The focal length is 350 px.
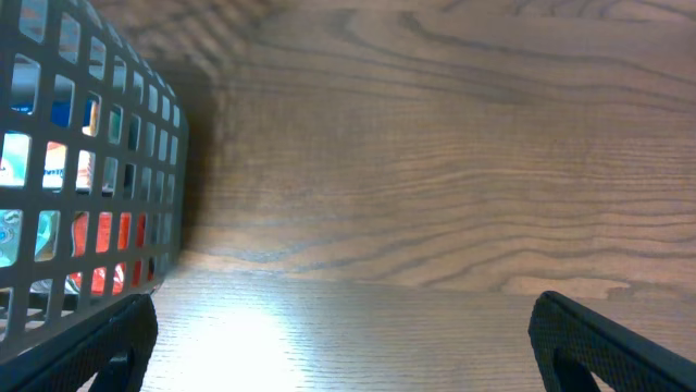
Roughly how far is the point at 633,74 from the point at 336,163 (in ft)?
1.047

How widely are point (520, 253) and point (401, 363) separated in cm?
16.1

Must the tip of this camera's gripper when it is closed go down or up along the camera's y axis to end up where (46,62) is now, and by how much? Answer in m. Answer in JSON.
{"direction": "up", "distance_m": 0.100}

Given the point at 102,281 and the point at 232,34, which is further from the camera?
the point at 232,34

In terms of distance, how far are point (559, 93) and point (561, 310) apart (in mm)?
356

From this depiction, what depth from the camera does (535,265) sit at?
13.77 inches

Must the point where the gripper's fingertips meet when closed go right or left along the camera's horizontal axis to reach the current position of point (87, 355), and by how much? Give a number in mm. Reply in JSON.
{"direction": "left", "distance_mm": 49}

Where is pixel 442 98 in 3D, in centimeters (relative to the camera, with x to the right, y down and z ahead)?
(10.2, -10.0, 36.8)

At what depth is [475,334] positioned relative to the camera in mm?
348

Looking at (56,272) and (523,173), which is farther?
(523,173)

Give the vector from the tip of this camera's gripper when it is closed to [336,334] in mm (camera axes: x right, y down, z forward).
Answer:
(-8, 106, 260)

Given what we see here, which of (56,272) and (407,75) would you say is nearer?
(56,272)

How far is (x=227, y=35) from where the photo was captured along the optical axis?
1.265 feet

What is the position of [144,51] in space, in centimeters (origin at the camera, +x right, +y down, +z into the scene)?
(-22.3, -15.8, 38.9)

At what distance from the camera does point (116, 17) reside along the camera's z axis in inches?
15.52

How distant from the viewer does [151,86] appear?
0.283 m

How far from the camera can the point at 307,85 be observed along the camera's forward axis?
1.235 ft

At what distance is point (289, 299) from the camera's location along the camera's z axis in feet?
1.180

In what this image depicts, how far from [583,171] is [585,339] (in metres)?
0.346

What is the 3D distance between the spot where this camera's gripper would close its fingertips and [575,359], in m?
0.054

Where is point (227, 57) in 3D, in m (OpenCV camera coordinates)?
(-0.128, -0.150, 0.384)

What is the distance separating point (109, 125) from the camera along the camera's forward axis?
22.5 centimetres

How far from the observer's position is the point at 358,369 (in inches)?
13.81

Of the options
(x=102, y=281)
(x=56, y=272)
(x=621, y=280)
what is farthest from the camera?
(x=621, y=280)

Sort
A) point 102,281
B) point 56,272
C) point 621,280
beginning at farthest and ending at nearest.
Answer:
point 621,280 > point 102,281 > point 56,272

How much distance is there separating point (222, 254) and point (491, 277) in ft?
0.900

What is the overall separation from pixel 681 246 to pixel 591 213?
90 mm
